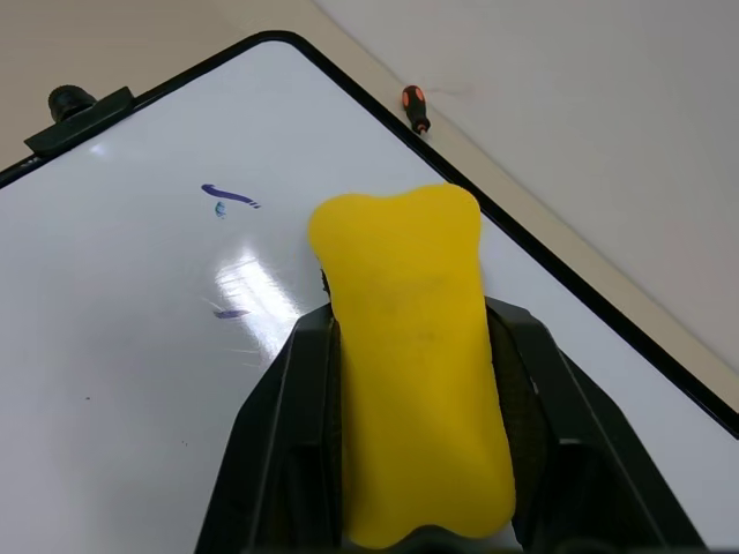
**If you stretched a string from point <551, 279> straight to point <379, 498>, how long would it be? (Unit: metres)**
0.063 m

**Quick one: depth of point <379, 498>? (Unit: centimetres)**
7.6 cm

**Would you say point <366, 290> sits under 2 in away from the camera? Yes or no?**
no

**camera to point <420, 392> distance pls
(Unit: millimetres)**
78 mm

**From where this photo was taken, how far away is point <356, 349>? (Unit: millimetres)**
85 mm

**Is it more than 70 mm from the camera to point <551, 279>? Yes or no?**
yes

